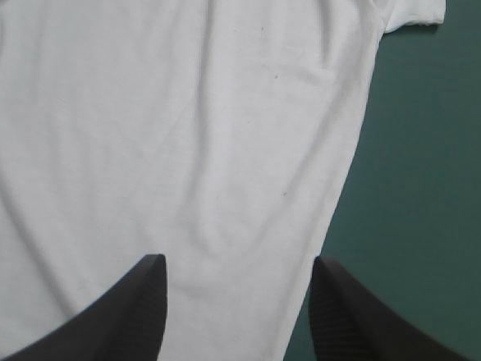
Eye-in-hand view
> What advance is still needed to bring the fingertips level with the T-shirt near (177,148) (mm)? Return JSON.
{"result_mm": 216}
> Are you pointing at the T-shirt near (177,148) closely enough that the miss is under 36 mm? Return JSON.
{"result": false}
